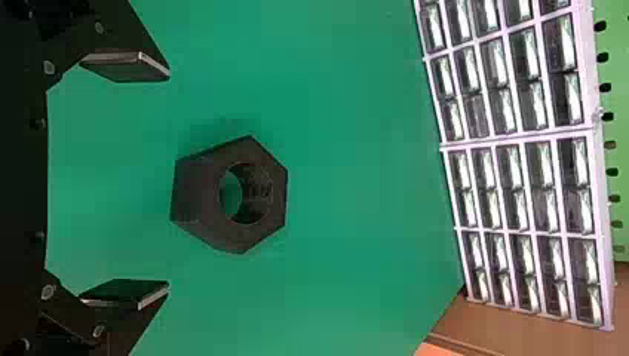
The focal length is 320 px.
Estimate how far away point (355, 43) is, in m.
0.449
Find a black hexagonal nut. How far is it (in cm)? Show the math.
Location: (232, 233)
Edges: (175, 191), (286, 197)
Apparent size = sqrt((286 - 175)**2 + (197 - 191)**2) = 111 px
Actual size ~ 9.2 cm
Distance = focal length * actual size / apparent size = 320 * 9.2 / 111 = 26.5 cm
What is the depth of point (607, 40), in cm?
51.6
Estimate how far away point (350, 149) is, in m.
0.430
